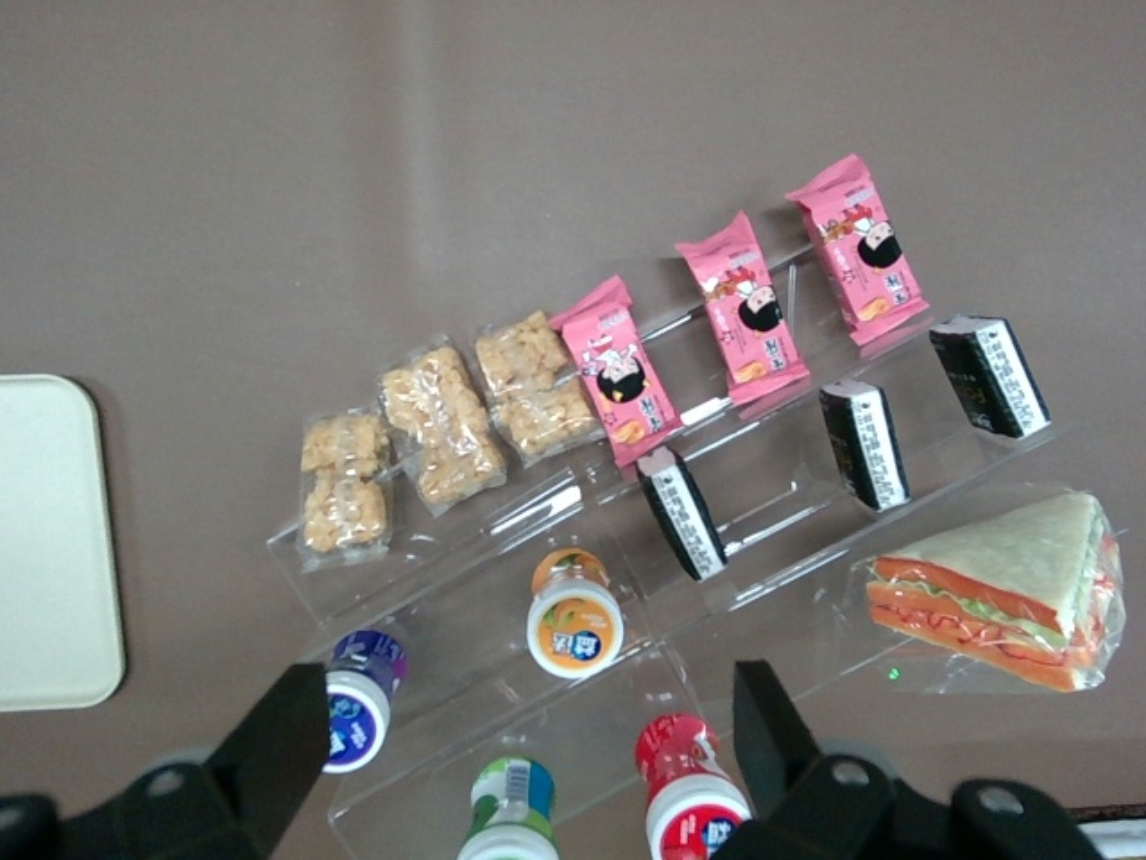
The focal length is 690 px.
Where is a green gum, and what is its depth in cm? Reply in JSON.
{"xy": [507, 801], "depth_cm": 37.8}
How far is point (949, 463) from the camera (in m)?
0.555
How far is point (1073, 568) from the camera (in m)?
0.339
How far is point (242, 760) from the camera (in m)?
0.105
